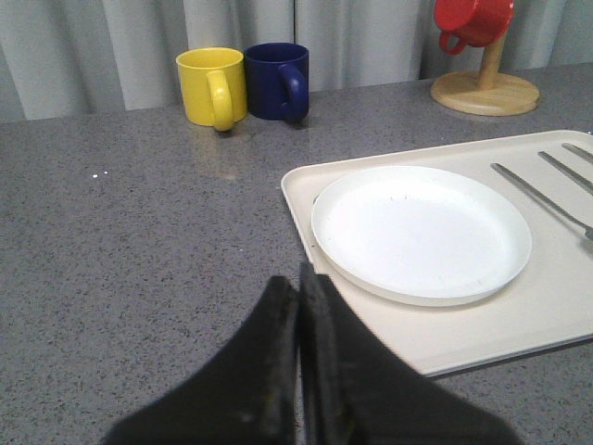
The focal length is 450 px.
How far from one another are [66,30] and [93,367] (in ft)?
1.625

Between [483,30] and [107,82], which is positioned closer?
[483,30]

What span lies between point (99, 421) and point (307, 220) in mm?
233

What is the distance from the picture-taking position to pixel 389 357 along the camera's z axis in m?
0.078

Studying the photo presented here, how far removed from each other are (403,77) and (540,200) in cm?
34.5

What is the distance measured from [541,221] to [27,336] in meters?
0.438

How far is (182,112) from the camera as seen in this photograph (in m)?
0.652

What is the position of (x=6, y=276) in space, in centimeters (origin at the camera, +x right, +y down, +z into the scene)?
(-24.3, 6.3, 38.4)

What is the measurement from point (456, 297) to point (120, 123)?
494 millimetres

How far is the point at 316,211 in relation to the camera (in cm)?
42.4

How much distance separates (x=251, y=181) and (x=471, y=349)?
0.915ft

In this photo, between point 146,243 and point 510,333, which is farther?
point 146,243

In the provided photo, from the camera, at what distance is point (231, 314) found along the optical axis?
0.342 m

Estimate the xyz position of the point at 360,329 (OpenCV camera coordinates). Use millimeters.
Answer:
(12, 25, 89)

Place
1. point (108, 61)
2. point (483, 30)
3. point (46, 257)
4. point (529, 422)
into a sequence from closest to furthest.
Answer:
point (529, 422)
point (46, 257)
point (483, 30)
point (108, 61)

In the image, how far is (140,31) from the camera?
0.615m

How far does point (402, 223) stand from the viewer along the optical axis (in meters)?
0.423

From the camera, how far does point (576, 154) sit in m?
0.519

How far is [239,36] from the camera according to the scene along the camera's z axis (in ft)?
2.188

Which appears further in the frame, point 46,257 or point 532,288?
point 46,257

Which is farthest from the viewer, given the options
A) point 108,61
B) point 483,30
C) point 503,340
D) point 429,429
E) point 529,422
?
point 108,61

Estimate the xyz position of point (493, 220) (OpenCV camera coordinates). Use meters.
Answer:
(0.178, 0.017, 0.415)

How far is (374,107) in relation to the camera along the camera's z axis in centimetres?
65.2
